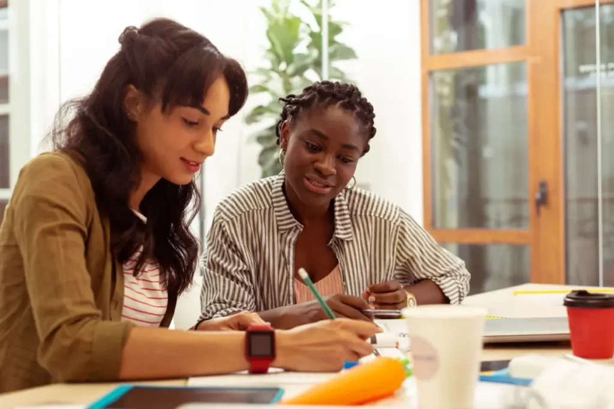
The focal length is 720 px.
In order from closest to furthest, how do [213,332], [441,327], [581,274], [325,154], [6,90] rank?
[441,327], [213,332], [325,154], [6,90], [581,274]

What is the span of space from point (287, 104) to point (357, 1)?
8.47 feet

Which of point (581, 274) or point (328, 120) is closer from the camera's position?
point (328, 120)

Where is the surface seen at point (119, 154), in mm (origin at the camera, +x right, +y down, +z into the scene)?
(-341, -92, 1314)

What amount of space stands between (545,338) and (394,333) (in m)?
0.27

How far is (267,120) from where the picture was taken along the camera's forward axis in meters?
4.49

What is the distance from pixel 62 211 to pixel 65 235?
5 cm

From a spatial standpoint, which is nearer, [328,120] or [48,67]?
[328,120]

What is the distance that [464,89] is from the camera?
4.23 metres

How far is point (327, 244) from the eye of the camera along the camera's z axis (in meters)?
1.91

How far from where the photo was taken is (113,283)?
1.27 metres

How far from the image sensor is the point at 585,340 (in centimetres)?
118

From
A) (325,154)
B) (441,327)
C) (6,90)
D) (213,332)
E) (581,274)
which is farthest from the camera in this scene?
(581,274)

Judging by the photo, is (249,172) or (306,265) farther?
(249,172)

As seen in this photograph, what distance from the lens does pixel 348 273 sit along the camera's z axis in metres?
1.88

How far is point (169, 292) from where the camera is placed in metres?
1.48

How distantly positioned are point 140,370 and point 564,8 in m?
3.48

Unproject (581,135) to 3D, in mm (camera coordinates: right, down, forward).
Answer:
(1463, -371, 3855)

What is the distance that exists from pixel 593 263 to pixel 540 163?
0.61 meters

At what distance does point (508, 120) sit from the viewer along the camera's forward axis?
13.5 feet

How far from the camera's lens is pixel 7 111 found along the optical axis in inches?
130

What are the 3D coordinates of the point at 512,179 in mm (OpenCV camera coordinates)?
(1167, -143, 4109)

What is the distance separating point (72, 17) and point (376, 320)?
2.57 meters
